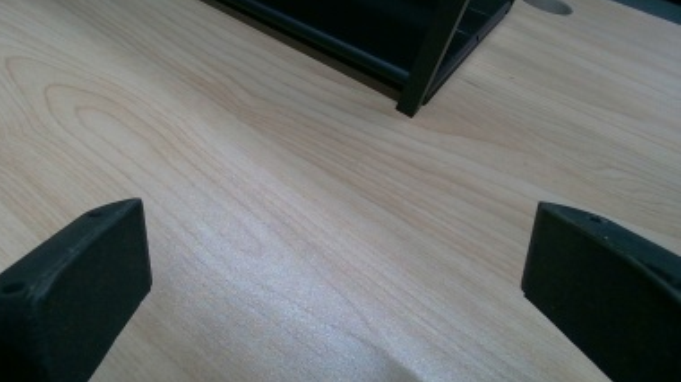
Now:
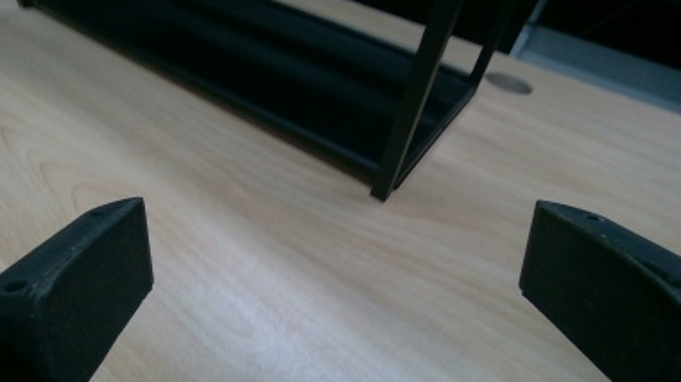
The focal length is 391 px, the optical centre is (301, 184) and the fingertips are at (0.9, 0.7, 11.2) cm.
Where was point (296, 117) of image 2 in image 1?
[314, 22]
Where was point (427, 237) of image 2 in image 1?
[460, 156]
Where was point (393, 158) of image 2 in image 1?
[424, 72]
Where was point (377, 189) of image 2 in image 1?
[404, 103]
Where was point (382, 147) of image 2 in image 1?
[412, 60]
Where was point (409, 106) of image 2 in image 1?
[443, 20]
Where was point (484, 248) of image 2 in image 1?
[524, 171]
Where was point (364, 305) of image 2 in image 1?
[393, 225]
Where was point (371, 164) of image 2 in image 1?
[399, 76]
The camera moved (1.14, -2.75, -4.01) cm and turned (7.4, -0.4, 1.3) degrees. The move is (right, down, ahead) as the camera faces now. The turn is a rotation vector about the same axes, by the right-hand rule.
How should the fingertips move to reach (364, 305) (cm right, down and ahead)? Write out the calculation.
In image 1: (393, 225)
Lens distortion: small
With the camera's turn undone = (393, 225) rotated by (-7.4, 0.4, -1.3) degrees = (399, 275)
Parallax in x = 399 - 364 = 35 px
Pixels from centre = 399 - 301 = 98 px
Depth = (focal length * move right - pixels from centre * move ahead) / parallax = (391 * 1.14 - 98 * (-4.01)) / 35 = (445.74 - (-392.98)) / 35 = 838.72 / 35 = 24.0 cm
Right of the camera = (x - centre x) * depth / focal length = (364 - 301) * 24.0 / 391 = 3.9 cm
Down from the camera = (y - centre y) * depth / focal length = (305 - 184) * 24.0 / 391 = 7.4 cm
From the fingertips = (right, down, depth) - fingertips = (3.9, 7.4, 24.0) - (0.9, 0.7, 11.2) = (3.0, 6.7, 12.8) cm
Between the fingers? no
